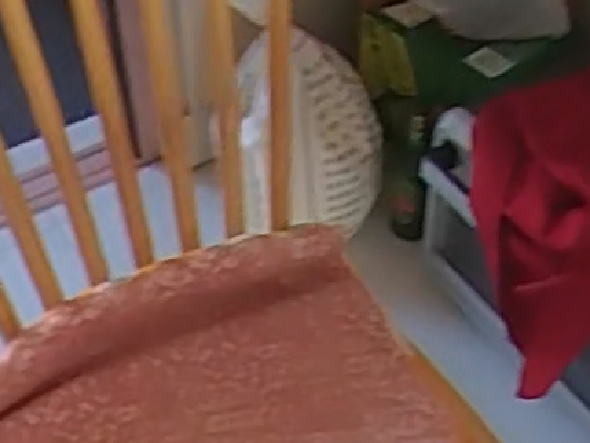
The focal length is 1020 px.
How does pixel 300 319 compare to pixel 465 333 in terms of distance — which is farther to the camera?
pixel 465 333

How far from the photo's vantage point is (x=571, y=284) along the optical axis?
1121 millimetres

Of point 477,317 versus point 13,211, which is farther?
point 477,317

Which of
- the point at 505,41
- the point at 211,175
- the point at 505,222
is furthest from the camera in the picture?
the point at 211,175

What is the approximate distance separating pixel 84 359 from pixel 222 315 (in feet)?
0.42

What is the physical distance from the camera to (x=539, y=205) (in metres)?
1.18

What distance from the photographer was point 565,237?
112.5 centimetres

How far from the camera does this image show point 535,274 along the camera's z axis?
115.8cm

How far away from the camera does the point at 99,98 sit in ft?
3.08

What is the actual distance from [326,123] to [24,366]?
2.309 ft

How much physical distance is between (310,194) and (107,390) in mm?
696

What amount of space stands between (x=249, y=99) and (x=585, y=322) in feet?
2.00

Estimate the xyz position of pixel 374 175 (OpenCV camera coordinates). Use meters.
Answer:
(0.117, -0.068, 1.496)

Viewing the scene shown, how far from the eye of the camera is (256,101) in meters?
1.45

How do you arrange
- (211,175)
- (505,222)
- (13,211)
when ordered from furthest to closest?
(211,175)
(505,222)
(13,211)

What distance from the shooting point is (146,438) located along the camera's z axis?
880 mm

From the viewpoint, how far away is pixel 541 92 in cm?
137.8

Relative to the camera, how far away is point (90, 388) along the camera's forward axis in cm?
88.7

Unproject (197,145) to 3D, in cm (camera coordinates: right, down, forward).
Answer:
(-15.4, -12.1, 161.8)

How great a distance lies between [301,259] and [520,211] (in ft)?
1.15

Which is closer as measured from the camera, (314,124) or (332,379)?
(332,379)

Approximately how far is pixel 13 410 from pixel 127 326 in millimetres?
116

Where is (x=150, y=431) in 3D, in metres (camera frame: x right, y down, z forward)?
(-0.124, 0.180, 0.887)
